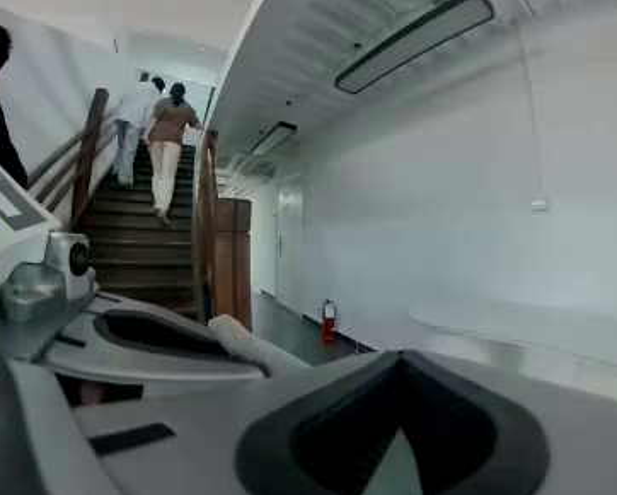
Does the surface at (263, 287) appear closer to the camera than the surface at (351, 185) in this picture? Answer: No.
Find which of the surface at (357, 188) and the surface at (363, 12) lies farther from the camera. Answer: The surface at (357, 188).
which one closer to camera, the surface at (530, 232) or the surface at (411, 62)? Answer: The surface at (530, 232).
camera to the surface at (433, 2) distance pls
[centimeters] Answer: 109 cm.
